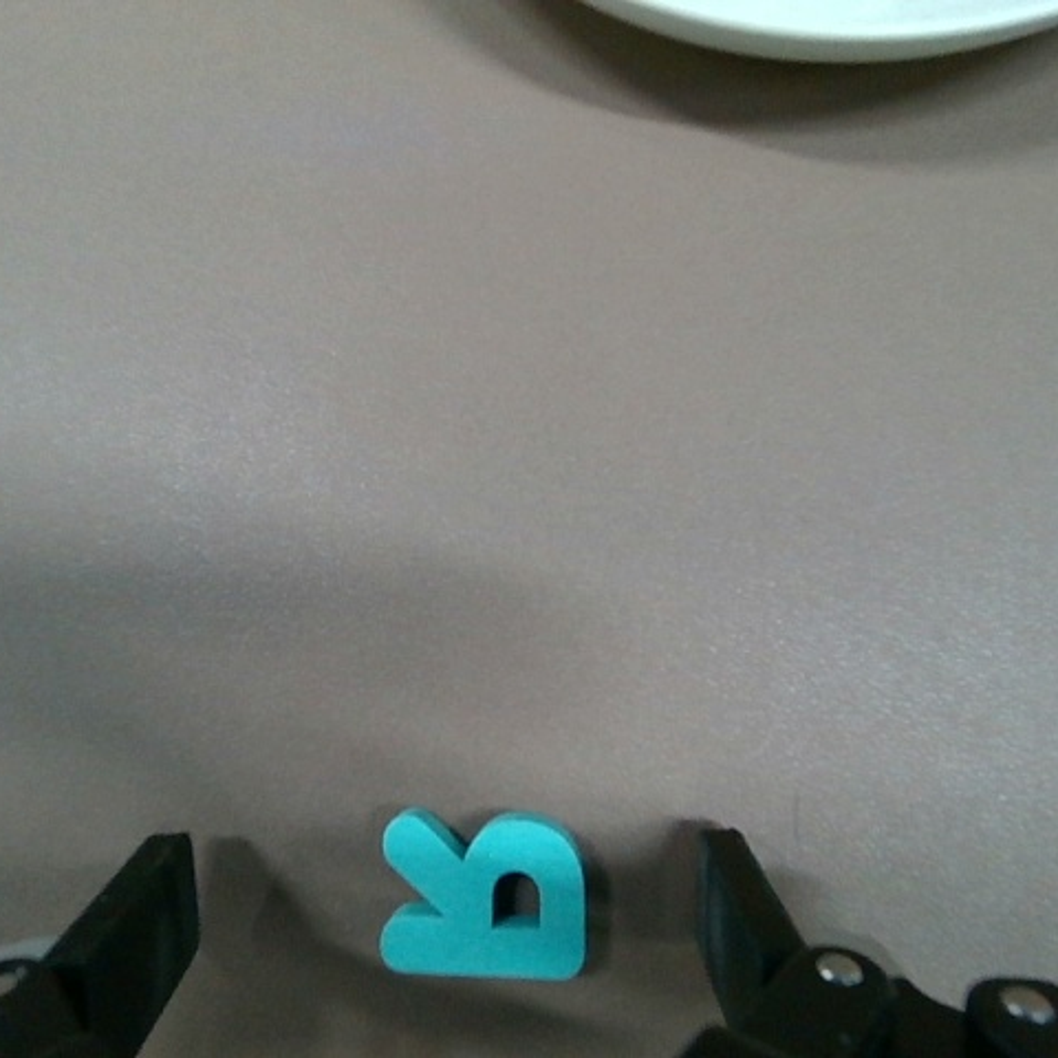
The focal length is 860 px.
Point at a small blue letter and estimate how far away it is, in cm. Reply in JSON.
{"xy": [457, 935], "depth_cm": 14.3}
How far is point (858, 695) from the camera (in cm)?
15.0
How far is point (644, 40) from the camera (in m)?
0.170
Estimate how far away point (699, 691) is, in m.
0.152
